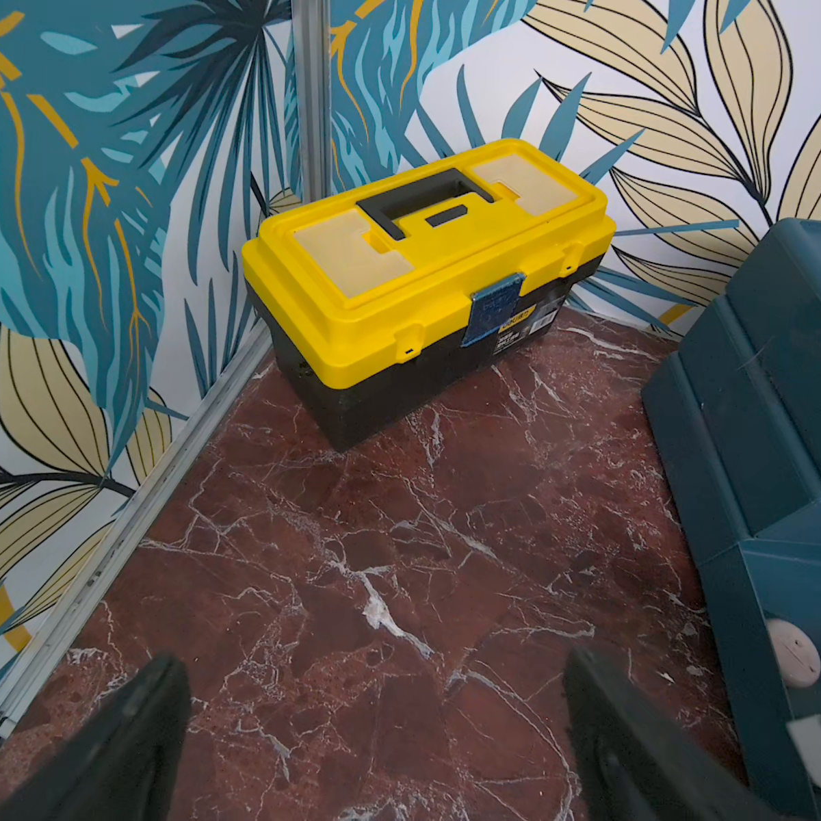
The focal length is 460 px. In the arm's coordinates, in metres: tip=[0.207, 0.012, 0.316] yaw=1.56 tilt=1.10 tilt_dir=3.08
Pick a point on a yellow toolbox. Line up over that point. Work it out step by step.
Yellow toolbox: pixel (409, 275)
Going straight down, the gripper lands at: (330, 738)
Offset right in the picture ≈ 0.043 m
Offset up in the picture ≈ 0.289 m
Picture right, in the arm's axes = (cos(yaw), sin(yaw)) = (cos(1.56), sin(1.56)) = (0.011, 1.000)
Picture up, in the arm's axes = (-sin(yaw), cos(yaw)) = (-1.000, 0.011)
Move = offset right · picture right + offset up · picture up = 0.043 · (0.011, 1.000) + 0.289 · (-1.000, 0.011) = (-0.289, 0.046) m
Target = tip + move = (0.207, 0.012) + (-0.289, 0.046) = (-0.082, 0.058) m
Length of the move = √((-0.289)² + 0.046²) = 0.293 m
Lined up to begin with (within 0.02 m)? 0.293 ≥ 0.02, so no
